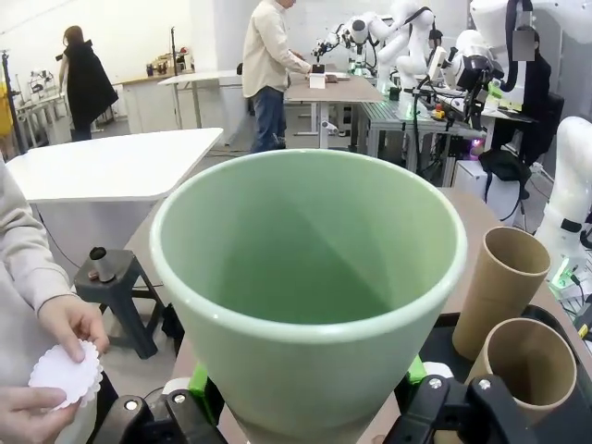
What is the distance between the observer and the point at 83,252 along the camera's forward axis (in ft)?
6.661

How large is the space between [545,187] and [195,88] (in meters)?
3.919

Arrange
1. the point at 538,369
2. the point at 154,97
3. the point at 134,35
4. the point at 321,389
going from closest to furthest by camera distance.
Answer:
the point at 321,389 → the point at 538,369 → the point at 154,97 → the point at 134,35

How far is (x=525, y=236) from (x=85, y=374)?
0.498 metres

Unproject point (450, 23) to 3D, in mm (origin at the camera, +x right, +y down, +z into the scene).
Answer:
(2393, -3065, 4082)

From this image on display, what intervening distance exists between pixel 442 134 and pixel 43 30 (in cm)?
615.5

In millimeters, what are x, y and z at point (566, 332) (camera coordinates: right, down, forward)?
(416, 166, 370)

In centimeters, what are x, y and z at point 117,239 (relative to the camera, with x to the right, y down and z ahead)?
(-127.8, 11.0, 217.8)

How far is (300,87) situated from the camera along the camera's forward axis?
208.3 cm

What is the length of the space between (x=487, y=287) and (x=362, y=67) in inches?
150.48

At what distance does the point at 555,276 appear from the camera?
0.624 metres

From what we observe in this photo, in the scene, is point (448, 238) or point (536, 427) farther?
point (536, 427)

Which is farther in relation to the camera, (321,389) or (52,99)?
(52,99)

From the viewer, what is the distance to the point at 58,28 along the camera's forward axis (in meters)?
3.800

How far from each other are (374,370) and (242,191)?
71mm

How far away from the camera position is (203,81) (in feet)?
10.963

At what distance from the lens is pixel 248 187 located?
0.364 feet

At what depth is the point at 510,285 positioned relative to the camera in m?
0.280

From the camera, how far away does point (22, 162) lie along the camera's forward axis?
1173 millimetres

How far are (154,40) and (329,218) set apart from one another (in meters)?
5.072

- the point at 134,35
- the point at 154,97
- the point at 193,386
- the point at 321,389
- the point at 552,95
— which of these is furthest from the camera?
the point at 134,35

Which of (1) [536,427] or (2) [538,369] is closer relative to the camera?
(2) [538,369]

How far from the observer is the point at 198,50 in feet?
10.480
